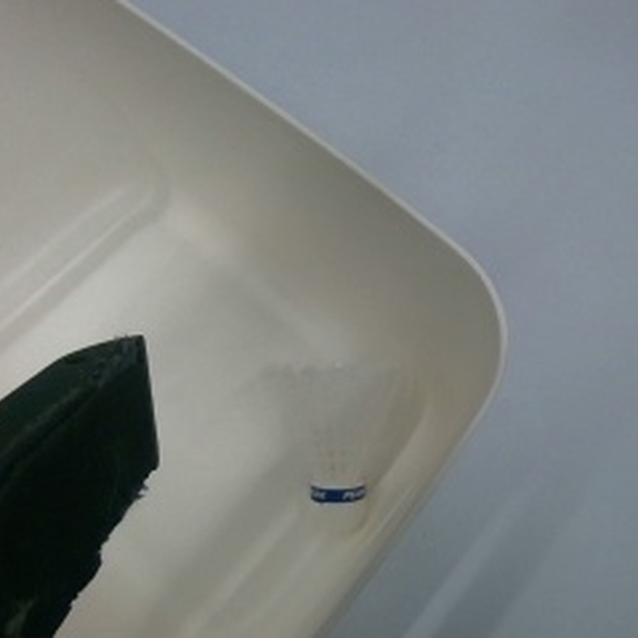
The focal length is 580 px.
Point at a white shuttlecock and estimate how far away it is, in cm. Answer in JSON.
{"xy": [344, 397], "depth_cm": 30.1}
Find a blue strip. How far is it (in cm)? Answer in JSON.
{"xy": [325, 495], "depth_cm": 28.4}
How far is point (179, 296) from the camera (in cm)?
31.8
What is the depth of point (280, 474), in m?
0.288
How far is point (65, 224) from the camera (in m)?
0.320
